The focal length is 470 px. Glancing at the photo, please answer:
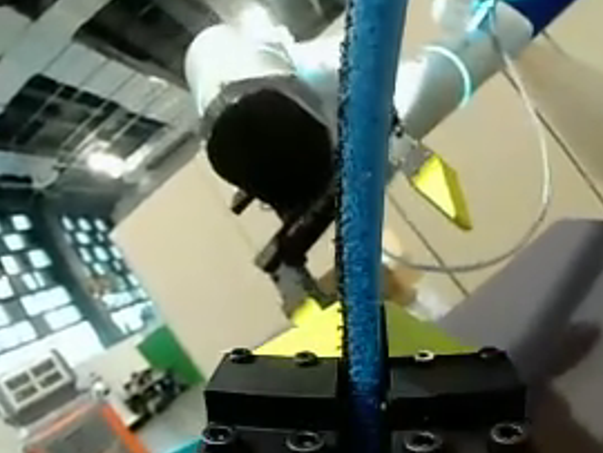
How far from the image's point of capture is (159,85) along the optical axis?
28.211 ft

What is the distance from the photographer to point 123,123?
906.2cm

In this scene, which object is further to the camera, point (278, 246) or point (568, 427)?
point (568, 427)

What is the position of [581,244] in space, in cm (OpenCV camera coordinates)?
(50.1, 5.3, 75.3)

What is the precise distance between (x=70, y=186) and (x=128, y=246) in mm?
7846

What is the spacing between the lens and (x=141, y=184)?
30.801ft

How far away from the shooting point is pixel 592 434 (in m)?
0.346

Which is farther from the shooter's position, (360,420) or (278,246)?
(278,246)

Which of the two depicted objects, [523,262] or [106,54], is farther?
[106,54]

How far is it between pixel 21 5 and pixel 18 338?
5.747 m

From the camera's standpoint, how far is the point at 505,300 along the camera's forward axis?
32.48 inches

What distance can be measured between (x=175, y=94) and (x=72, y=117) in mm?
2169

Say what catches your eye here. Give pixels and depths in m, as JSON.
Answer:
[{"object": "insole", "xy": [387, 23], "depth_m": 0.059}]

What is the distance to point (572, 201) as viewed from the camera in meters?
2.016

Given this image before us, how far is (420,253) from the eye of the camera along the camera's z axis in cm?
223.3

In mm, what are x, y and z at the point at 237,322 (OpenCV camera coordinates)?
(-361, 546, 2616)

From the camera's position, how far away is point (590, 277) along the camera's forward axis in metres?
0.616

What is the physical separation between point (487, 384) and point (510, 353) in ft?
2.078
